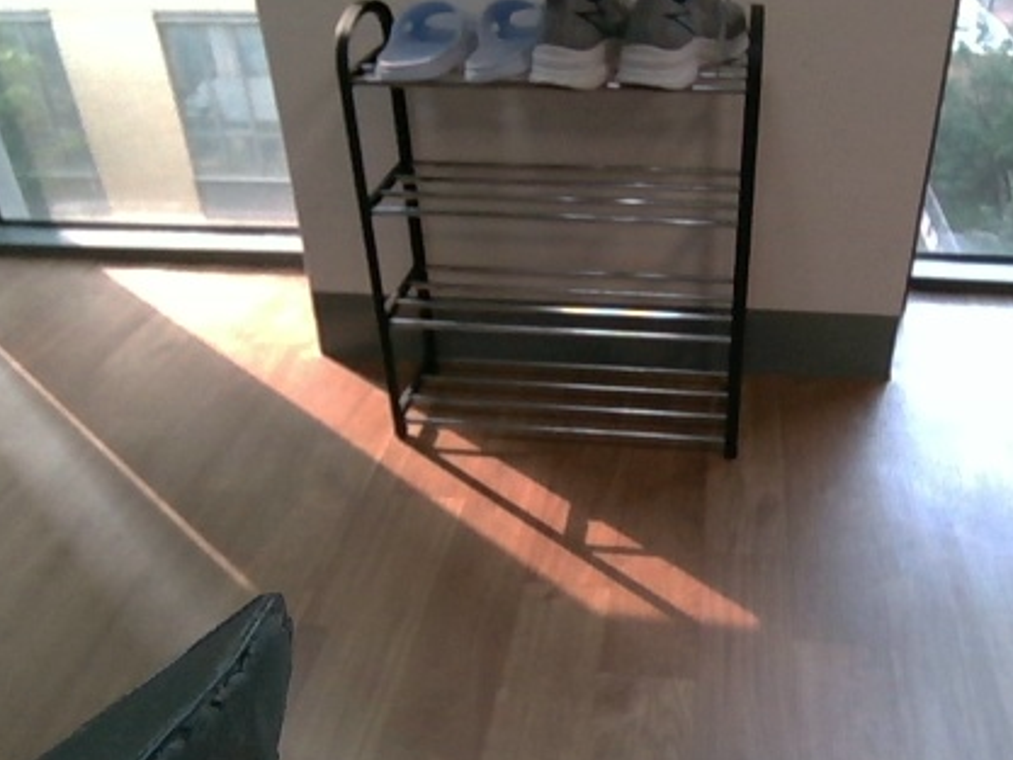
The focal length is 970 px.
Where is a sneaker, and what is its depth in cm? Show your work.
Pixel: (584, 6)
Endpoints: (542, 17), (620, 32)
Span in the image = √((620 − 542)² + (32 − 17)²) = 79 px
Actual span ≈ 9.3 cm
Distance = focal length × actual span / span in the image = 970 × 9.3 / 79 = 114.2 cm
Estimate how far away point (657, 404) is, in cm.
146.0
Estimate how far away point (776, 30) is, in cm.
126.0
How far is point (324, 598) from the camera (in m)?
1.115
